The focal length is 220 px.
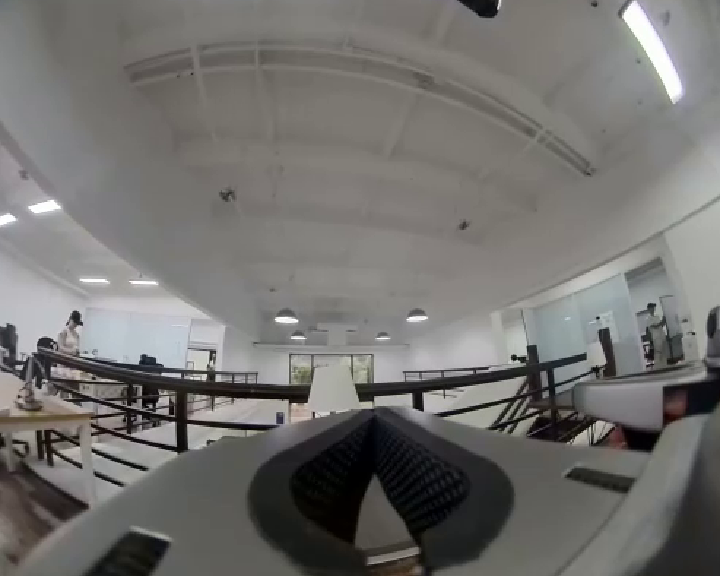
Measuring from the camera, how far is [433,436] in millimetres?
75

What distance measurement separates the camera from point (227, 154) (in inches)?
77.48

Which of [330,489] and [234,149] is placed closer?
[330,489]

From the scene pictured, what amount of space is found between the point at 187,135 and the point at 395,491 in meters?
2.937

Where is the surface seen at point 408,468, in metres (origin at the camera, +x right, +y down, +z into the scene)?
(0.020, 0.074, 0.073)

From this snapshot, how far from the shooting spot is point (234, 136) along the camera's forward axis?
5.993ft

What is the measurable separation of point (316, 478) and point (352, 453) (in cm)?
2.4

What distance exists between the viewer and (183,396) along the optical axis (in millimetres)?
953

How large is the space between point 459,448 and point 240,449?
79mm

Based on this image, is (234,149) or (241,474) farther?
(234,149)

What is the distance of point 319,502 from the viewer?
59 mm

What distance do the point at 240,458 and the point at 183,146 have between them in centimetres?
297.7

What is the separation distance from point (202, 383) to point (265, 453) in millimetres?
1335

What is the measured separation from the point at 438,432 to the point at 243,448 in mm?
77

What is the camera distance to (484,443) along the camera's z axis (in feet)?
0.212

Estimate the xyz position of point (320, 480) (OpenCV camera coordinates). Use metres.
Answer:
(-0.014, 0.068, 0.062)

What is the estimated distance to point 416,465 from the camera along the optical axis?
69 mm

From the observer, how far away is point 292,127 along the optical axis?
186.2 centimetres

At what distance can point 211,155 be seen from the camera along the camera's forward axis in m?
1.942

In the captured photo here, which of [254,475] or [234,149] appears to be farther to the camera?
[234,149]

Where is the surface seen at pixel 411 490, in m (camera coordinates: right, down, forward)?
(0.021, 0.083, 0.069)
